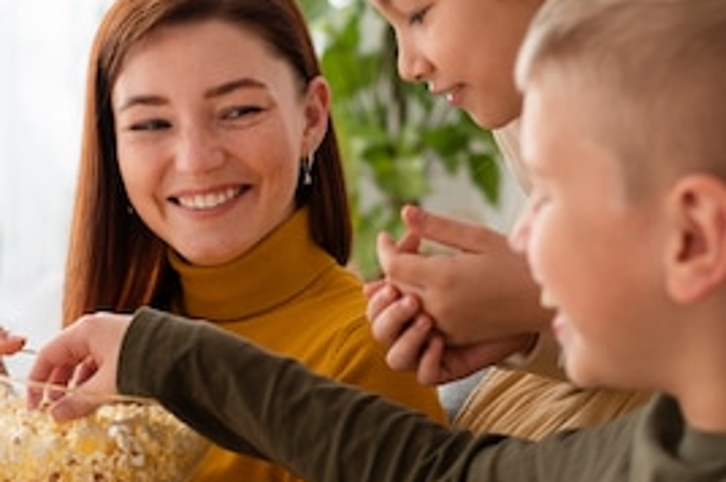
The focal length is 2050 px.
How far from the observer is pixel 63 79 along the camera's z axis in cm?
376

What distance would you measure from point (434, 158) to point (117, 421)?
2.30 m

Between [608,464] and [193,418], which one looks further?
[193,418]

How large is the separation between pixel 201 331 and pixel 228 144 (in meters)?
0.36

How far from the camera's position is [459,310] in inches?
60.0

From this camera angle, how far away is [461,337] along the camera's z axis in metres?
1.54

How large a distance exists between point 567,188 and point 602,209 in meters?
0.03

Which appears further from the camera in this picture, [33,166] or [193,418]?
[33,166]

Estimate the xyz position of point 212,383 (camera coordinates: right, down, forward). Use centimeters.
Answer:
(-11, 10, 148)

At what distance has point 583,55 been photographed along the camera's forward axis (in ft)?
3.65

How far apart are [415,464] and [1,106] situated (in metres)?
2.41

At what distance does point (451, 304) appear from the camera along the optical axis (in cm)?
152

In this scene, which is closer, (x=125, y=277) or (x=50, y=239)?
(x=125, y=277)

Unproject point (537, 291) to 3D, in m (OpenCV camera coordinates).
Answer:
(0.13, 0.04, 1.53)

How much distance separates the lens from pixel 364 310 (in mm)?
1794

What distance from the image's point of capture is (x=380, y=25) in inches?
147

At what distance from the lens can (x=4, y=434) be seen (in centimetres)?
154

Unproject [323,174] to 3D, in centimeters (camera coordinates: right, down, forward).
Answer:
(-4, -6, 194)

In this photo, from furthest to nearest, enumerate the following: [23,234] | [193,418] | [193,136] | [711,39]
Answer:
[23,234]
[193,136]
[193,418]
[711,39]

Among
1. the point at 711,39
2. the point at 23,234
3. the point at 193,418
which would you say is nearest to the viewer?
the point at 711,39

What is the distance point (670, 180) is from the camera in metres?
1.07

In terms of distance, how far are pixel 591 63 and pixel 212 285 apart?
0.81m

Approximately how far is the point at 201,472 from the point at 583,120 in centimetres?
70
